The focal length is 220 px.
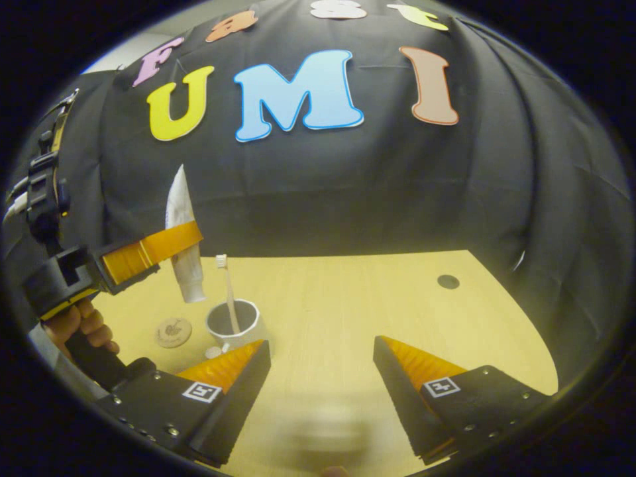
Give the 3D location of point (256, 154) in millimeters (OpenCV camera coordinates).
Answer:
(-169, -264, 534)

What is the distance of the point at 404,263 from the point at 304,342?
340mm

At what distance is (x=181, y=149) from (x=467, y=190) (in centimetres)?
90.1

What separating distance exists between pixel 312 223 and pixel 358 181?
0.600ft

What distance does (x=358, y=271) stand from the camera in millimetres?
508

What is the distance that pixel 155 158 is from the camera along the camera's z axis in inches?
22.20

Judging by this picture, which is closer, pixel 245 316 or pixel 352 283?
pixel 245 316

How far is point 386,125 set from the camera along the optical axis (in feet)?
1.46

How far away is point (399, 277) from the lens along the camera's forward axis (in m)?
0.47

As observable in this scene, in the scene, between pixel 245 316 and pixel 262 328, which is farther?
pixel 245 316

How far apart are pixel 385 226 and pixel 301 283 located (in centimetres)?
28.6

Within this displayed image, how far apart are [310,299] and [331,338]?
0.12m

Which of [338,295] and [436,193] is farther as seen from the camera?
[436,193]

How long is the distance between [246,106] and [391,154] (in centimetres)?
43.1

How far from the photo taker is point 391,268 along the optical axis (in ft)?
1.66

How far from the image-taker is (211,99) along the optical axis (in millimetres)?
471

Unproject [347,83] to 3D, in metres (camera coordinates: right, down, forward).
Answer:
(0.073, -0.451, 0.405)

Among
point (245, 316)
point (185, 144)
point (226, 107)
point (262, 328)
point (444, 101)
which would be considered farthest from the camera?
point (185, 144)

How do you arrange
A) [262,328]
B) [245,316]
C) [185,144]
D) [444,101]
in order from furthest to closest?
[185,144]
[444,101]
[245,316]
[262,328]

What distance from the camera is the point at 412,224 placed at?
21.84 inches

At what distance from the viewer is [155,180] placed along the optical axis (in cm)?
60.0

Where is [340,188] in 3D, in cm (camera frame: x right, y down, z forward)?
(5.7, -14.7, 53.9)

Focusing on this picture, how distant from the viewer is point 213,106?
48.3cm
